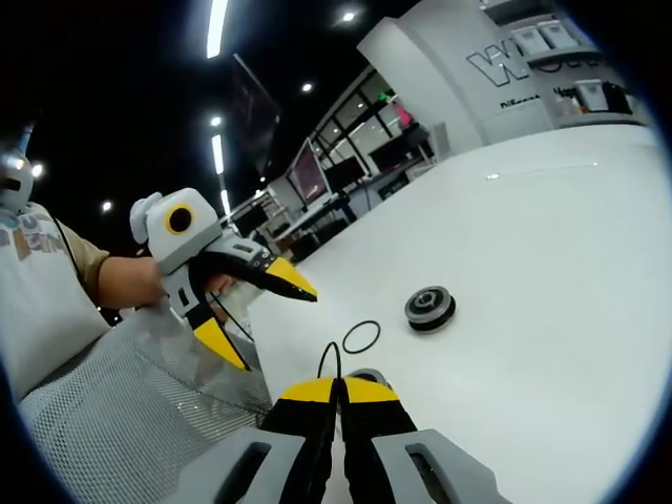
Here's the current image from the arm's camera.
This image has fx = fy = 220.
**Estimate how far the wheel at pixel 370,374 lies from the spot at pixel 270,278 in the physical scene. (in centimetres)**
approx. 10.7 centimetres

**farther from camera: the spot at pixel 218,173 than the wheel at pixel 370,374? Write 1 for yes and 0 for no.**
1

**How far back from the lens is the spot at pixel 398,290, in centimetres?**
approx. 25.4 centimetres

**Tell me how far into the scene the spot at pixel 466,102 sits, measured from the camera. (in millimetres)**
approx. 1469 millimetres

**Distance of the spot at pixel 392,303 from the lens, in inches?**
approx. 9.4 inches

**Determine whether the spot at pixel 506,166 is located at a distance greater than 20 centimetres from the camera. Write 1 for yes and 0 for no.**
1

